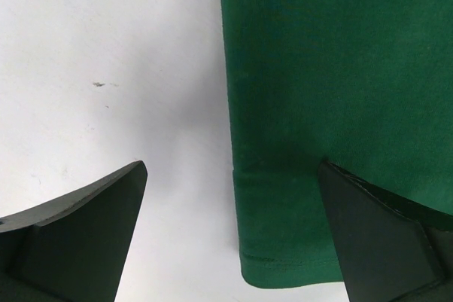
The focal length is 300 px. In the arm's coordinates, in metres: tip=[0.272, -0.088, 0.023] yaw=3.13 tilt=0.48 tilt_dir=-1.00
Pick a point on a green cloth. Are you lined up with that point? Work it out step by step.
Green cloth: at (350, 42)
Spot straight below the gripper: (233, 164)
Gap right in the image ≈ 0.047 m
Gap up in the image ≈ 0.063 m
Image right, in the arm's axes = (cos(yaw), sin(yaw)) = (cos(3.13), sin(3.13)) = (-1.000, 0.012)
Image up, in the arm's axes = (-sin(yaw), cos(yaw)) = (-0.012, -1.000)
Move = gap right × image right + gap up × image up = 0.047 × (-1.000, 0.012) + 0.063 × (-0.012, -1.000) = (-0.048, -0.062) m
Target = tip + move = (0.272, -0.088) + (-0.048, -0.062) = (0.224, -0.150) m
Distance to move = √((-0.048)² + (-0.062)²) = 0.078 m
Lined up (within 0.02 m)? 0.078 ≥ 0.02, so no
